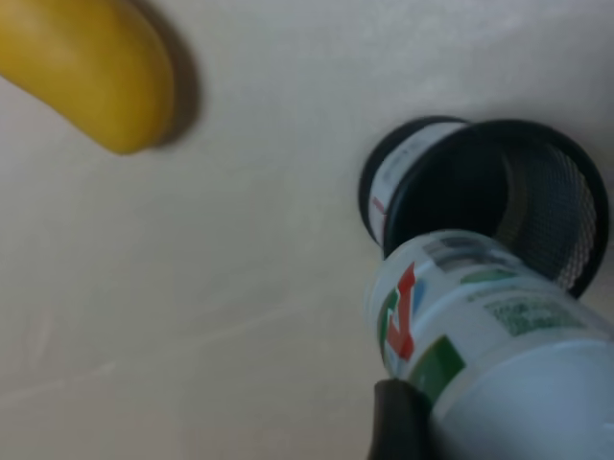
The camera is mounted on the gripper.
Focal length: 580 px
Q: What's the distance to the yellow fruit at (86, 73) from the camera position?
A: 24.2 cm
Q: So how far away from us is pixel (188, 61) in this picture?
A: 29.4 cm
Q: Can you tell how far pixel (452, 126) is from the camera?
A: 26.5 cm
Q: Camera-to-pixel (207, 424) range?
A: 34.7 cm
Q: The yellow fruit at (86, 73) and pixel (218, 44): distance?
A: 7.4 cm
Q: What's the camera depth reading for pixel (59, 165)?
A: 30.2 cm
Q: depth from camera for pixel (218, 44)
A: 29.3 cm
